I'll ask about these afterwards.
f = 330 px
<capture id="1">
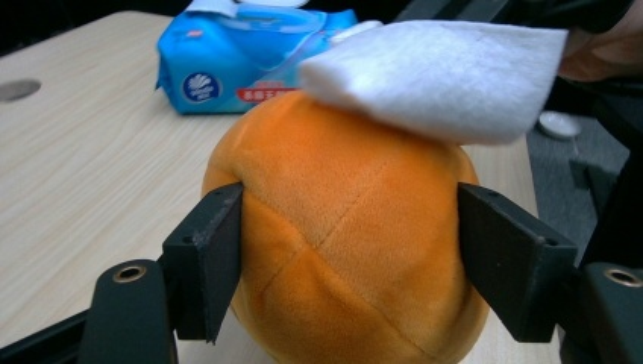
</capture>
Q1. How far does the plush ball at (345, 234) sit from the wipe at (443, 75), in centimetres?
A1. 4.3

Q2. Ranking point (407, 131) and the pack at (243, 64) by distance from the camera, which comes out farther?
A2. pack at (243, 64)

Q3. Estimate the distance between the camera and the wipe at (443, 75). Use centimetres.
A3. 7.6

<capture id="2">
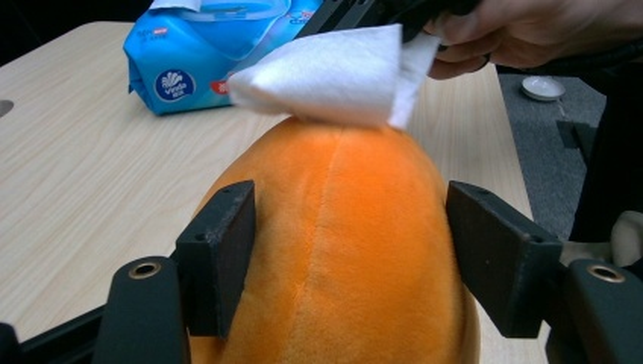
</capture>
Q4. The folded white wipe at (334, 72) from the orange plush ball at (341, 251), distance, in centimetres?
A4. 5.8

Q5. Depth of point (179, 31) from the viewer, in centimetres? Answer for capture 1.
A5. 28.6

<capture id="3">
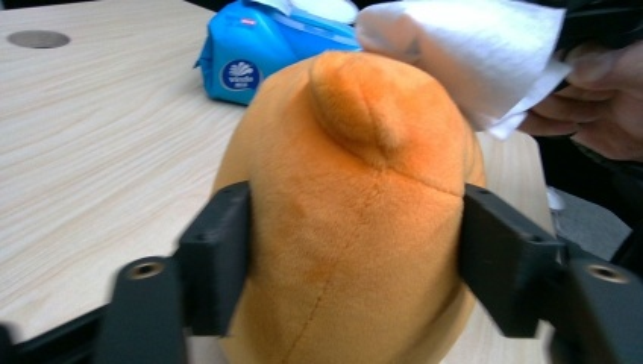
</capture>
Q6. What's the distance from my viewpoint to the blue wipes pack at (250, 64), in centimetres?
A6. 28.3

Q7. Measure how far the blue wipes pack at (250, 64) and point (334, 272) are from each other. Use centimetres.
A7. 24.8

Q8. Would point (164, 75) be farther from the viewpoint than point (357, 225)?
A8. Yes.

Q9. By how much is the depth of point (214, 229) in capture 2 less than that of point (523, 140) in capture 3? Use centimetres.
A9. 32.8

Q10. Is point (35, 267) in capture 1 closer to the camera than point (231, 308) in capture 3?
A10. No.

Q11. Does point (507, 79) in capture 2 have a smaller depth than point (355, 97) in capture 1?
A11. No.

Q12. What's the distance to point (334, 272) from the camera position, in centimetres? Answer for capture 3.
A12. 7.6

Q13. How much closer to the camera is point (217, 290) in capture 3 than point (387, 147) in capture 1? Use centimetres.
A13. 2.5

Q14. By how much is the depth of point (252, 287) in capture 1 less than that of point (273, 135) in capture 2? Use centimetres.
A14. 2.1

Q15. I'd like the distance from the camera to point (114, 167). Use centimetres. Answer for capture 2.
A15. 27.0

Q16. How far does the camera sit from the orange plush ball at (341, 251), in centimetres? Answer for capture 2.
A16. 7.6

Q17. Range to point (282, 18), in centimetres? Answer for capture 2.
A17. 29.2

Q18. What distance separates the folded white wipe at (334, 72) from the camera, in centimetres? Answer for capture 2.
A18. 10.4

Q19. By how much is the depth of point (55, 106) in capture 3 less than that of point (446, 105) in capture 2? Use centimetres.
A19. 5.5

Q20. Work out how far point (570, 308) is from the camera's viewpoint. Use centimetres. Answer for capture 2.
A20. 6.1

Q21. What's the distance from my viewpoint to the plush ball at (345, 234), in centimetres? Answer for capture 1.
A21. 7.6

